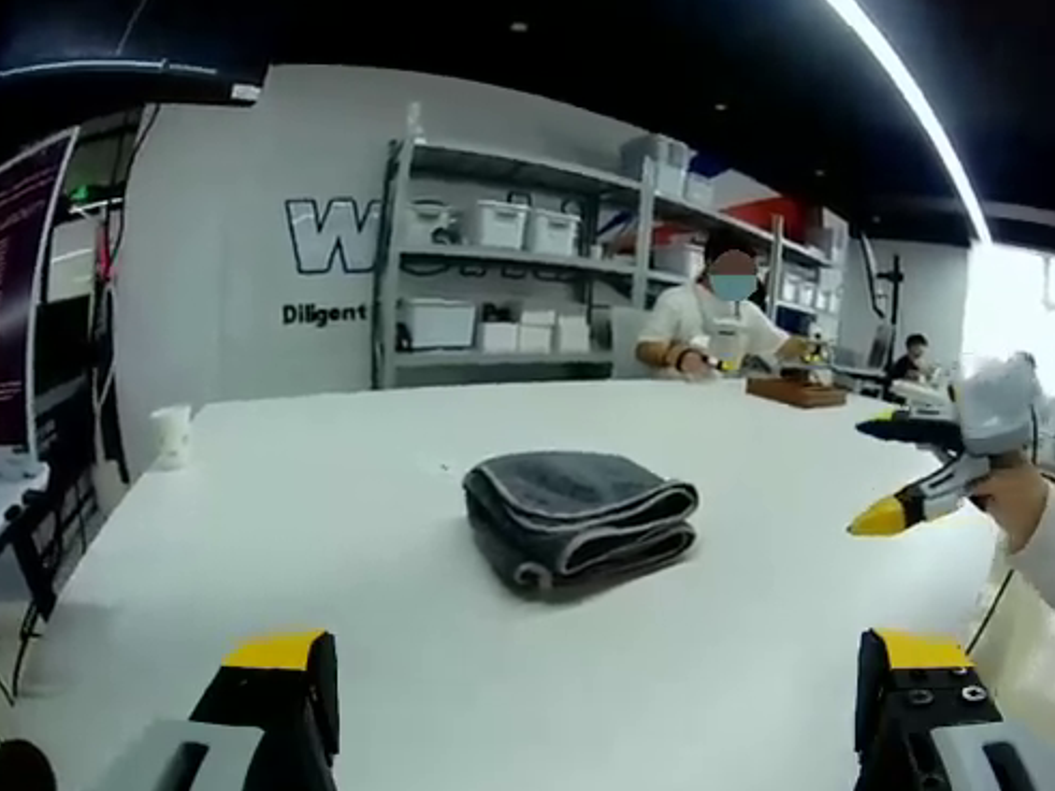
Input: Give me the depth of the dark grey towel.
a: 36.7 centimeters
b: 24.6 centimeters
Output: a
Input: Estimate the physical length of the dark grey towel from the picture.
a: 12.6 centimeters
b: 21.1 centimeters
Output: b
